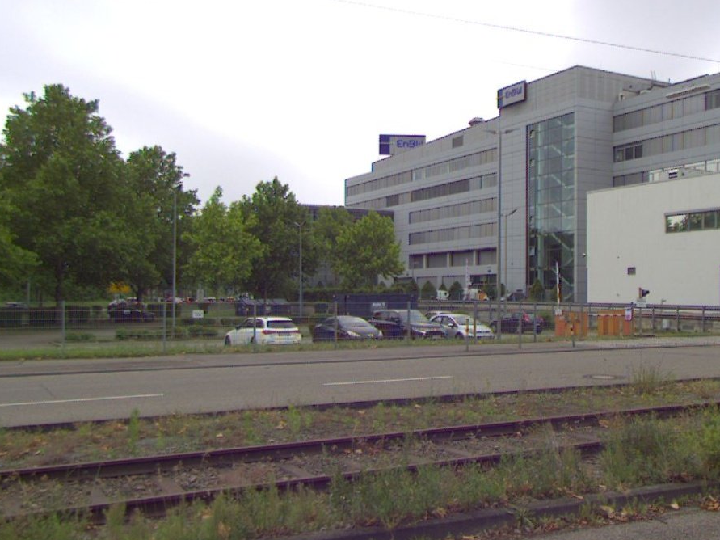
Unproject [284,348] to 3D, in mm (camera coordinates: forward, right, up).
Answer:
(21395, -2042, -2020)

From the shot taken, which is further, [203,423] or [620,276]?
[620,276]

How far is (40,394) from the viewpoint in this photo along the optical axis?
40.8 feet

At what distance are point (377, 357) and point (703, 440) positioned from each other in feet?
43.0

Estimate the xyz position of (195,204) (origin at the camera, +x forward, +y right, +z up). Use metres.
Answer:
(76.75, -15.77, 6.02)

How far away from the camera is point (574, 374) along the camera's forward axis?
50.7 feet

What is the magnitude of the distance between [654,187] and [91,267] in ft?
154

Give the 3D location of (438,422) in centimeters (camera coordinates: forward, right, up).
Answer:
(922, 91, -170)

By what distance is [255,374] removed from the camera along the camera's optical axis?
49.8 feet

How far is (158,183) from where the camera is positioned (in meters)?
72.0

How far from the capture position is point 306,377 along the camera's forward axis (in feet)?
48.2

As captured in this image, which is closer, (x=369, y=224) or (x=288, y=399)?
(x=288, y=399)

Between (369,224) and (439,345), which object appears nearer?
(439,345)

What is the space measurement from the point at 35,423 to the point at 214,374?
605 cm

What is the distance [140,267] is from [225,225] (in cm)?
799

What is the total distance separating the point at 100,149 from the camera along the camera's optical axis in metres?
60.0

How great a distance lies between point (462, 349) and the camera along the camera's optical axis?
22.3 metres

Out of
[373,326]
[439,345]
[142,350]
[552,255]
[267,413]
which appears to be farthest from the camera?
[552,255]

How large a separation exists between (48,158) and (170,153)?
20910 millimetres

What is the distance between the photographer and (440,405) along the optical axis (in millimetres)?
11429

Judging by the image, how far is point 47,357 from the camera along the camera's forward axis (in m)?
18.3

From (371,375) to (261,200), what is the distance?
66.3 metres

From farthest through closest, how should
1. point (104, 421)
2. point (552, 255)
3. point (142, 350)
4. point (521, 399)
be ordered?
point (552, 255) → point (142, 350) → point (521, 399) → point (104, 421)
